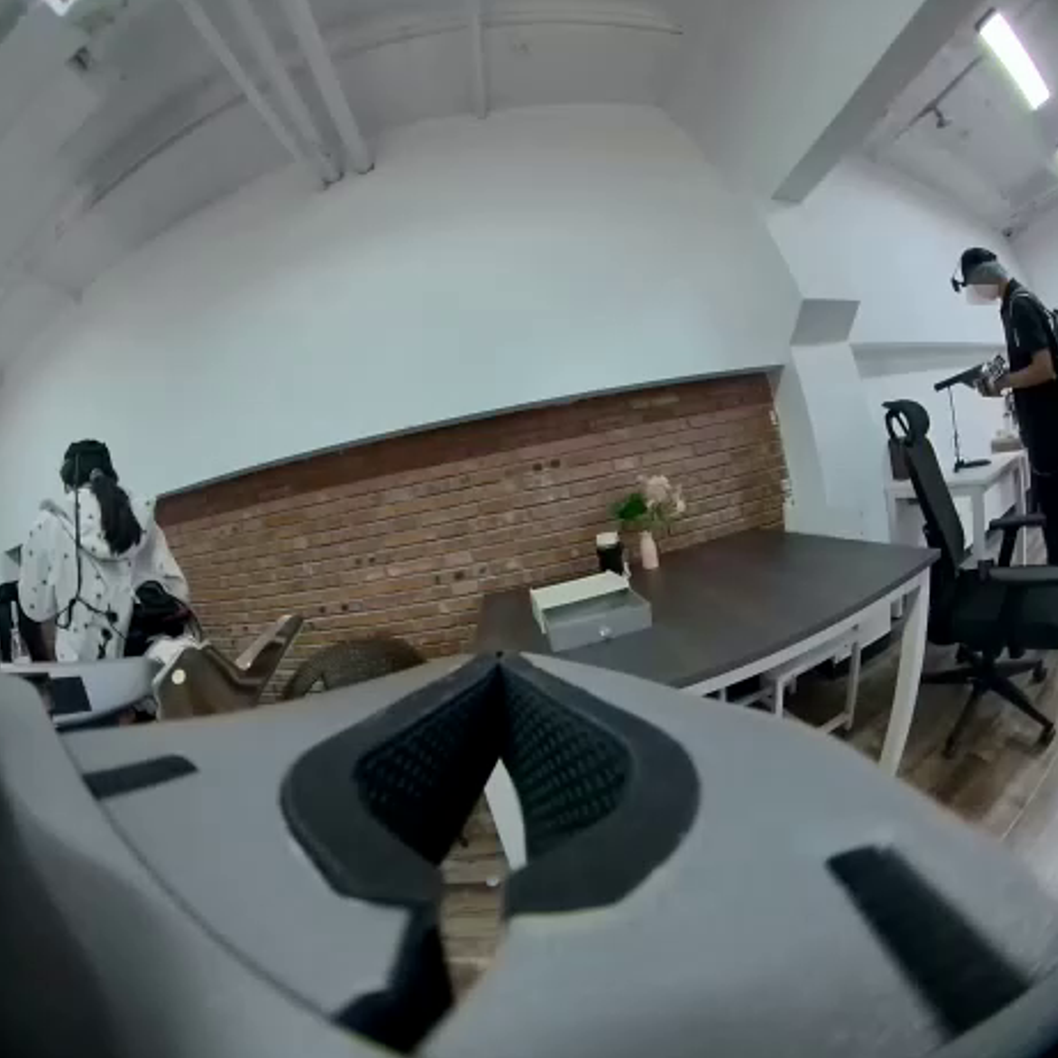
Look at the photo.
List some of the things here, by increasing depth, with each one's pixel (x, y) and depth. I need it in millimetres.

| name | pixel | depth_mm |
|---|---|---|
| gray box | [602, 618] | 713 |
| black cup | [609, 547] | 1143 |
| brown chair | [356, 662] | 1162 |

